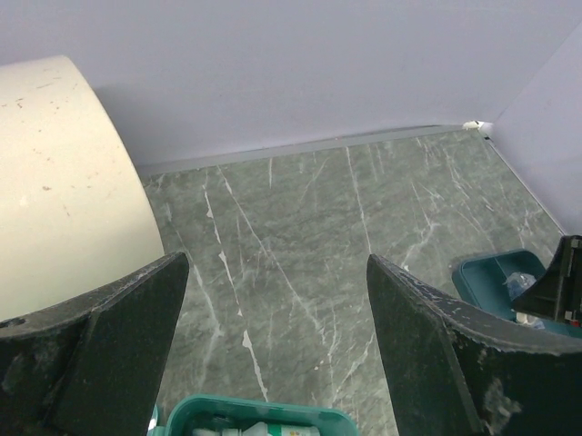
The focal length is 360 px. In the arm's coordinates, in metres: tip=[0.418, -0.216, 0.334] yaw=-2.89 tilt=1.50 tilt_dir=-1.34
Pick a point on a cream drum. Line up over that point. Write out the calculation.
Cream drum: pixel (55, 182)
Where the gripper would land: (242, 396)
Error right in the image ≈ -0.156 m
Error up in the image ≈ 0.095 m
Image right, in the arm's axes = (cos(yaw), sin(yaw)) = (cos(-2.89), sin(-2.89)) = (-0.969, -0.249)
Image up, in the arm's axes = (-sin(yaw), cos(yaw)) = (0.249, -0.969)
Move = error right × image right + error up × image up = -0.156 × (-0.969, -0.249) + 0.095 × (0.249, -0.969) = (0.175, -0.053) m
Goal = tip + move = (0.418, -0.216) + (0.175, -0.053) = (0.593, -0.269) m
Length of the move = √(0.175² + (-0.053)²) = 0.183 m
Already lined up (within 0.02 m)? 0.183 ≥ 0.02, so no
